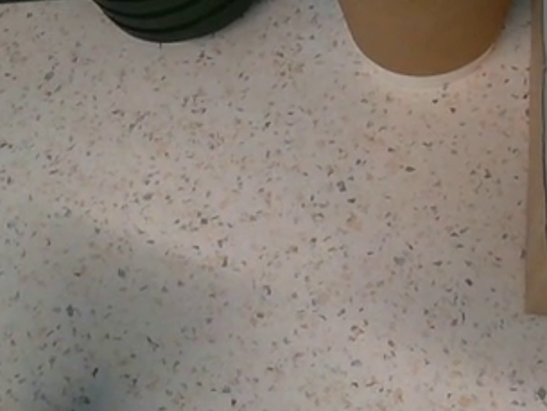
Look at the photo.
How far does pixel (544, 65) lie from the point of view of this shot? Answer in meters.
0.225 m
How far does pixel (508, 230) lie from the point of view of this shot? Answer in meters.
0.266 m
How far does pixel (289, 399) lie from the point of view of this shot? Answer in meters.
0.259 m
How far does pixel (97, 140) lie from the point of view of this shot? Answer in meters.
0.325 m
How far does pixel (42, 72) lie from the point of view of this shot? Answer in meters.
0.348 m
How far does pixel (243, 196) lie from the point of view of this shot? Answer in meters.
0.297 m
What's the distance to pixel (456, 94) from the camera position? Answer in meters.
0.294 m
